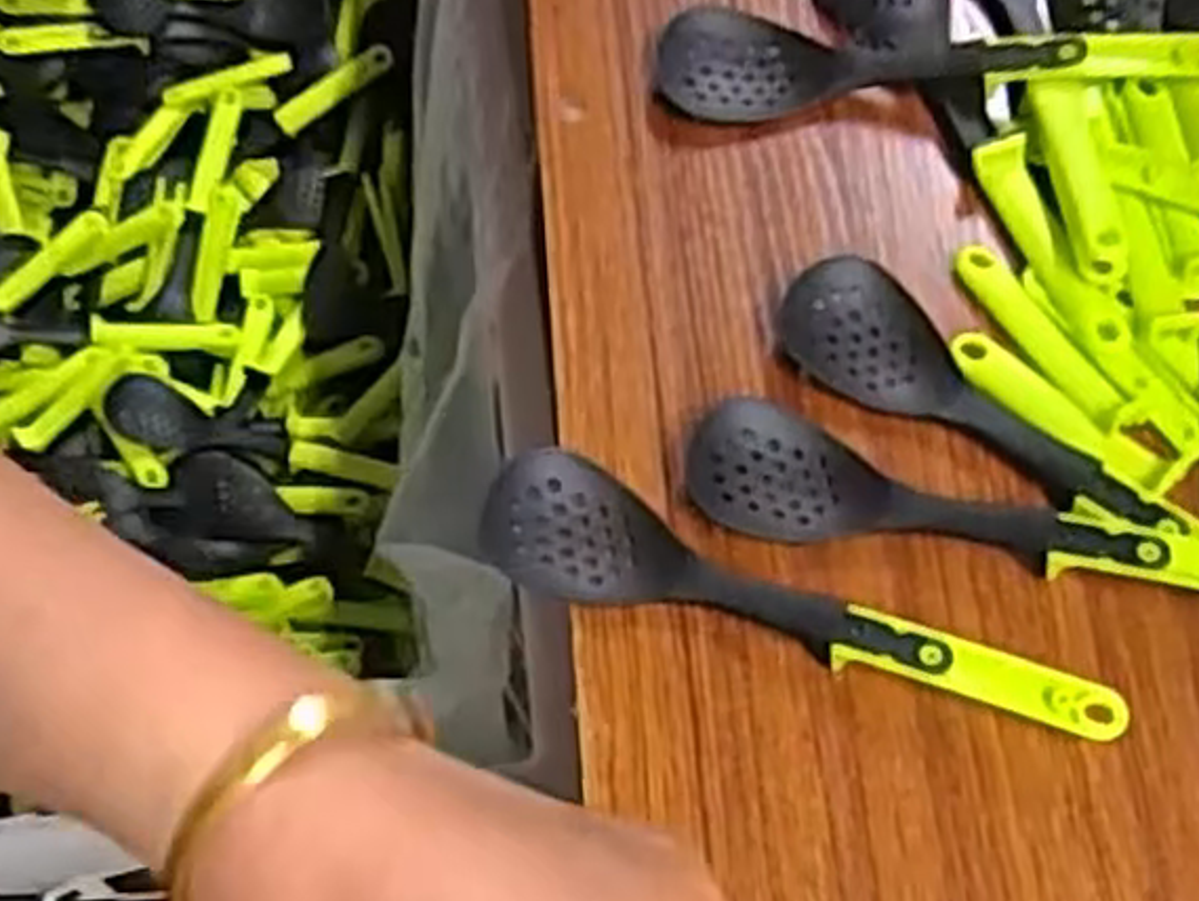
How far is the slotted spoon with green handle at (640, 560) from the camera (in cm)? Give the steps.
Endpoints: (494, 477), (1108, 745)
Actual size ~ 17.9 cm
Apparent size = sqrt((1108 - 494)**2 + (745 - 477)**2) = 670 px
Focal length ~ 1470 px
Distance = focal length * actual size / apparent size = 1470 * 17.9 / 670 = 39.3 cm
